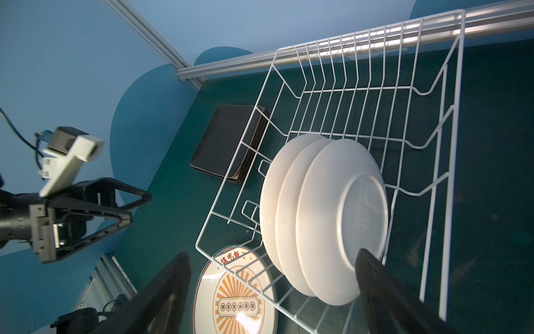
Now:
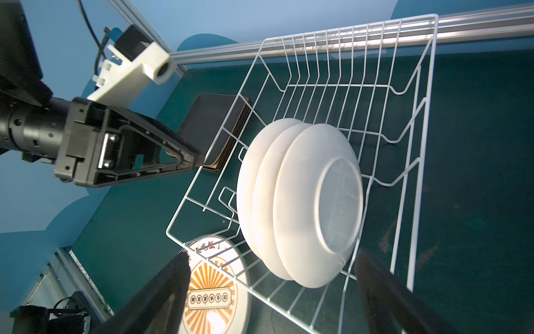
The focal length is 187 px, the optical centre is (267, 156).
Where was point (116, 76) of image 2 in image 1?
moved
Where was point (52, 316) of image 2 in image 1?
[100, 318]
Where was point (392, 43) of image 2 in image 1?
[413, 42]
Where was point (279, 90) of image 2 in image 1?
[294, 97]
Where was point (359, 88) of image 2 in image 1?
[378, 92]
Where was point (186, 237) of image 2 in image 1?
[214, 249]
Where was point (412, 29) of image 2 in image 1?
[436, 26]
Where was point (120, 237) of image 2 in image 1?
[154, 245]
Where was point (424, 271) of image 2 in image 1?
[460, 288]
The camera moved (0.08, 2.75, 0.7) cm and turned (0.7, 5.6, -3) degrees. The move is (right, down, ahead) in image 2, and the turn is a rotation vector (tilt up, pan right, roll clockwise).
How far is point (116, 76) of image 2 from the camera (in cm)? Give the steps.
In image 1: it moved, so can't triangulate
Estimated depth ≈ 19.3 cm
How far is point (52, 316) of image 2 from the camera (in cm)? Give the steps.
In image 1: (100, 318)
Lens distortion: small, but non-square pixels can throw off triangulation
Estimated depth ≈ 39.9 cm
